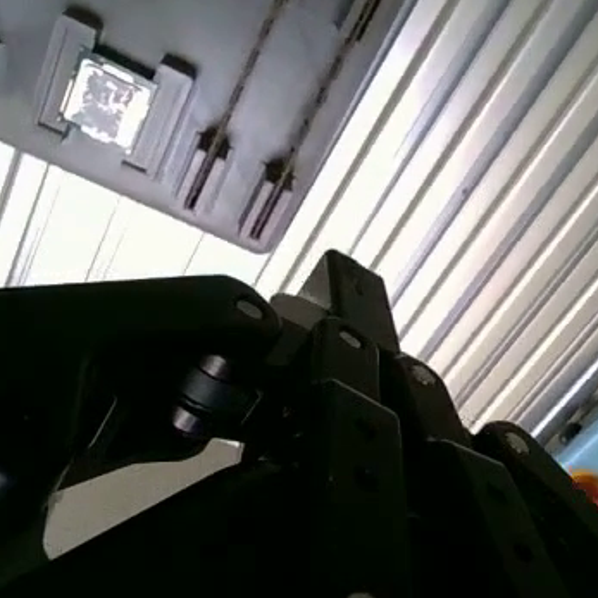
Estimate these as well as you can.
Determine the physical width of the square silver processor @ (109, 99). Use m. 0.036 m
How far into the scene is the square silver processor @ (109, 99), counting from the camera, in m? 0.318 m
